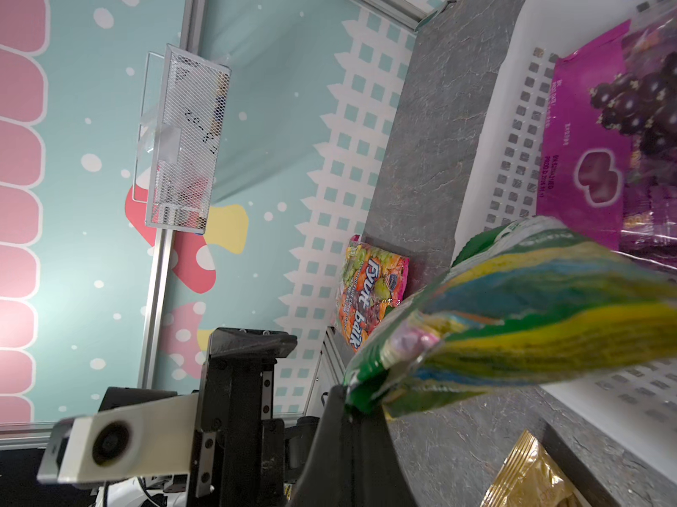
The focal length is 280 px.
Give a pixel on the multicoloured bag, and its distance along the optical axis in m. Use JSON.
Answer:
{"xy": [368, 294], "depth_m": 0.541}

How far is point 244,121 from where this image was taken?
59.5 cm

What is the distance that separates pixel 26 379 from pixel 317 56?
889mm

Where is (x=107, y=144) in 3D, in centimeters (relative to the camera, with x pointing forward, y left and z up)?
(55.3, 43.6, 19.3)

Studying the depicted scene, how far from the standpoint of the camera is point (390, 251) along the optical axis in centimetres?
55.6

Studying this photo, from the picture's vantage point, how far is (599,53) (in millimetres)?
180

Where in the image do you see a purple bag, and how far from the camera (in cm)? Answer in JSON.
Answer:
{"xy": [653, 132], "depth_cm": 16.0}

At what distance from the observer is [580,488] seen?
223mm

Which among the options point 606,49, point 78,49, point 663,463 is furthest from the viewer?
point 78,49

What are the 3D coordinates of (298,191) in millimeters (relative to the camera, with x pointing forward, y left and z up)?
(670, 92, 137)

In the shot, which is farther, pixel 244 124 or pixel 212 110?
pixel 244 124

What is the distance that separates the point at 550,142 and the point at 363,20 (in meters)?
0.56

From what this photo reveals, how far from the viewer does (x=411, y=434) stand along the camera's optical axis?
0.42 meters

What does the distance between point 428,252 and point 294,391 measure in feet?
1.98

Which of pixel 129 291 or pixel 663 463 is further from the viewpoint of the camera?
pixel 129 291

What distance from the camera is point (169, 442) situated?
20.7 centimetres

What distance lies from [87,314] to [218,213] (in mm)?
338

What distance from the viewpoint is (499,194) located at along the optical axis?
232 millimetres

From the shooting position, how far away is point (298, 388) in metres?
0.84

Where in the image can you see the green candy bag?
(545, 316)
